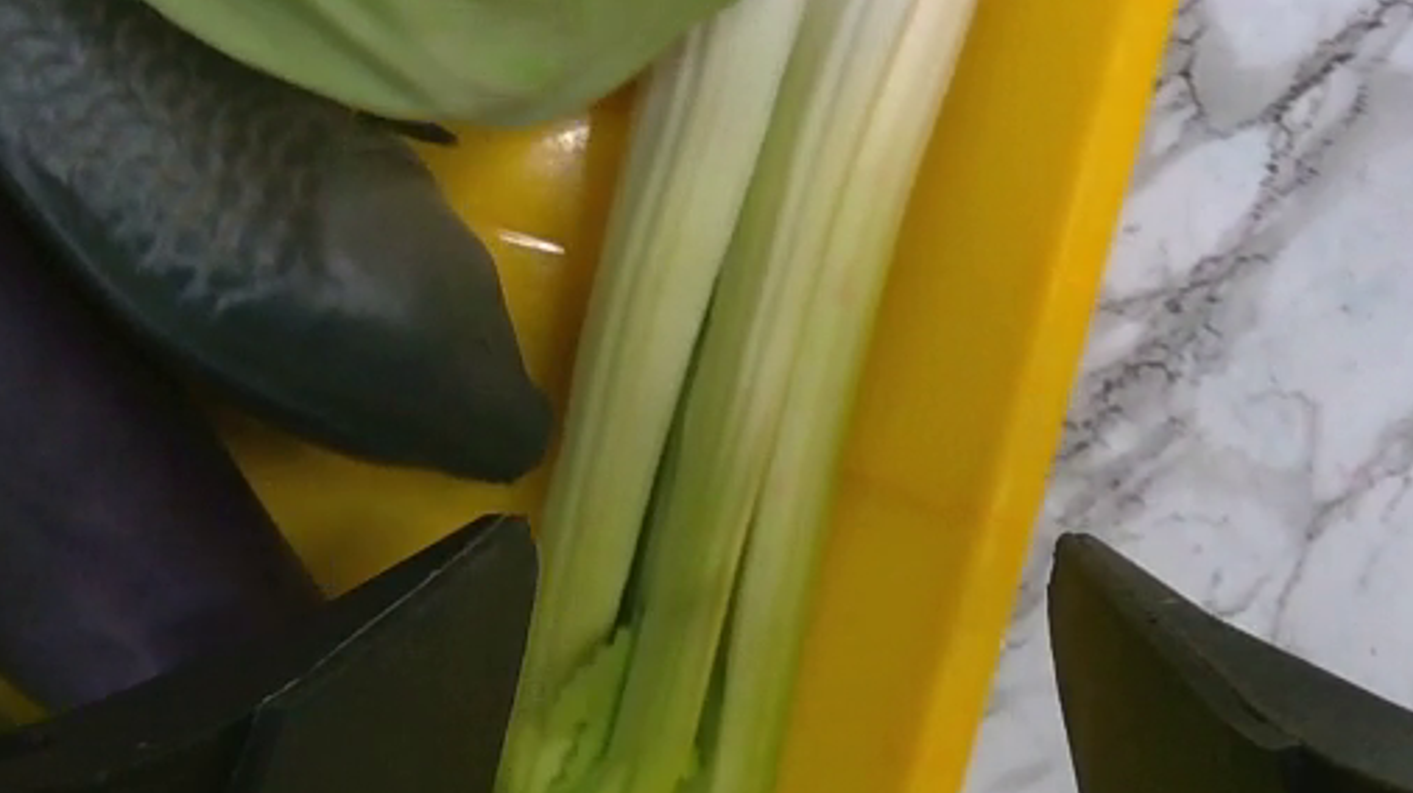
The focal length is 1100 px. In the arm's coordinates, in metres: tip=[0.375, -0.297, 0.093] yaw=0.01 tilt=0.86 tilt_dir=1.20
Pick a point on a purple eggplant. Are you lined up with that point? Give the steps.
Purple eggplant: at (104, 548)
Spot straight below the gripper: (689, 510)
Error right in the image ≈ -0.085 m
Error up in the image ≈ 0.003 m
Image right, in the arm's axes = (cos(yaw), sin(yaw)) = (cos(0.01), sin(0.01)) = (1.000, 0.010)
Image up, in the arm's axes = (-sin(yaw), cos(yaw)) = (-0.010, 1.000)
Move = error right * image right + error up * image up = -0.085 * (1.000, 0.010) + 0.003 * (-0.010, 1.000) = (-0.085, 0.002) m
New position = tip + move = (0.375, -0.297) + (-0.085, 0.002) = (0.290, -0.295) m
Length of the move = sqrt((-0.085)^2 + 0.002^2) = 0.085 m
Lined up (within 0.02 m)? 0.085 >= 0.02, so no
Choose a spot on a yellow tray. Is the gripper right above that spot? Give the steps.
Yellow tray: at (1017, 208)
Spot straight below the gripper: (689, 510)
Error right in the image ≈ 0.051 m
Error up in the image ≈ 0.051 m
Image right, in the arm's axes = (cos(yaw), sin(yaw)) = (cos(0.01), sin(0.01)) = (1.000, 0.010)
Image up, in the arm's axes = (-sin(yaw), cos(yaw)) = (-0.010, 1.000)
Move = error right * image right + error up * image up = 0.051 * (1.000, 0.010) + 0.051 * (-0.010, 1.000) = (0.050, 0.052) m
New position = tip + move = (0.375, -0.297) + (0.050, 0.052) = (0.425, -0.245) m
Length of the move = sqrt(0.050^2 + 0.052^2) = 0.072 m
Lined up (within 0.02 m)? 0.072 >= 0.02, so no
